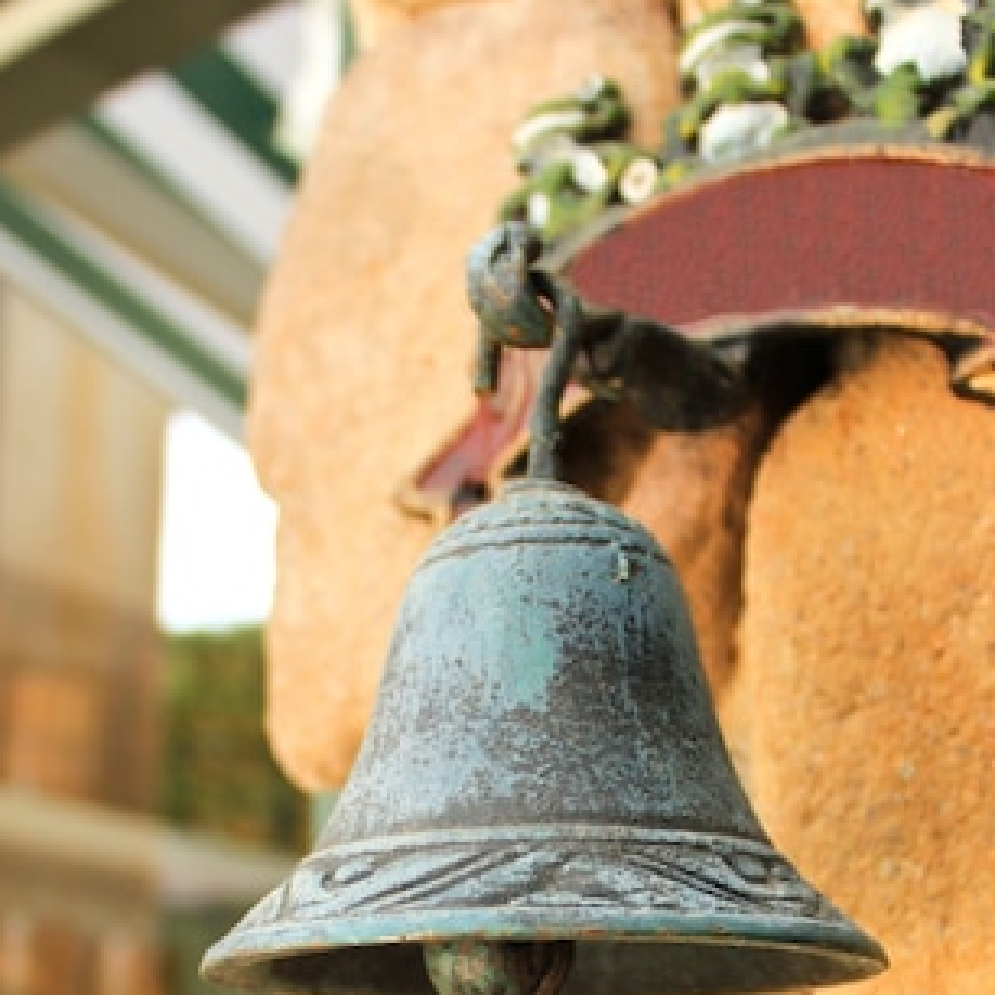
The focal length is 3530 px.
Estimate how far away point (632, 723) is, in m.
0.628
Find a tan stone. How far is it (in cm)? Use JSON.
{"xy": [401, 317], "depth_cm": 78.9}
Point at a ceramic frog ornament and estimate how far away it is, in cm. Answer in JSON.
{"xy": [951, 47], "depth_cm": 66.2}
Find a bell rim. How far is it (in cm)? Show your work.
Location: (411, 931)
Opposite edges: (203, 964), (879, 944)
Apparent size = √((879 − 203)² + (964 − 944)²) = 676 px
Actual size ≈ 11.6 cm
Distance from the camera = focal length × actual size / apparent size = 3530 × 11.6 / 676 = 60.6 cm
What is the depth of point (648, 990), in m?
0.700
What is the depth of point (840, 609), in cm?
68.1
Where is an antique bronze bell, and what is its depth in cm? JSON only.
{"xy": [541, 840], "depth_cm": 60.3}
